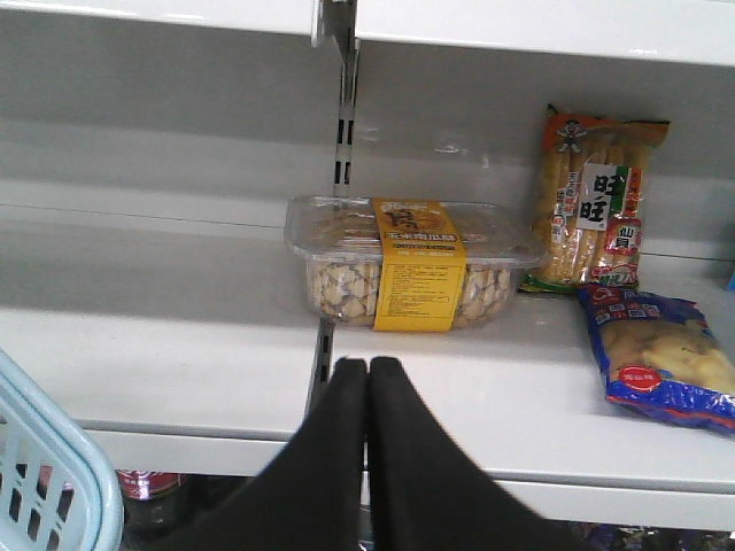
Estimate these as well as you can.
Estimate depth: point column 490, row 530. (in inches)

Maybe 2.4 in.

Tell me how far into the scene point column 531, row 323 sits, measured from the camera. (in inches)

22.6 in or so.

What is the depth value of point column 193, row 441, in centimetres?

It's 40.0 cm away.

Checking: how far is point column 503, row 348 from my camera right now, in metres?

It's roughly 0.526 m from the lens.

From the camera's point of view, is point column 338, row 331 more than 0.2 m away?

Yep

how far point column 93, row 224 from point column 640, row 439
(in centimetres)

Around 64.2 cm.

